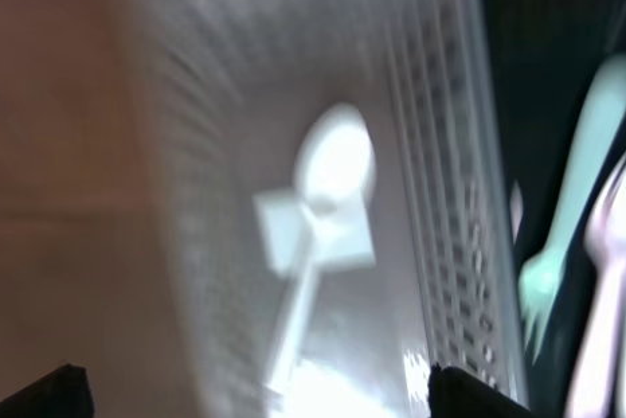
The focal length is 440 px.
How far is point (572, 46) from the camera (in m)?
0.23
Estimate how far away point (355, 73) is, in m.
0.25
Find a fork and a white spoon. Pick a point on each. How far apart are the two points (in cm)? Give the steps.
Fork: at (614, 85), depth ≈ 23.3 cm
White spoon: at (333, 180), depth ≈ 25.5 cm
Gap across the image ≈ 15.7 cm
Depth gap = 25.5 - 23.3 = 2.2 cm
Distance = √(gap across the image² + depth gap²) = √(15.7² + 2.2²) = 15.9 cm
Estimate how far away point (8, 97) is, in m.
0.26
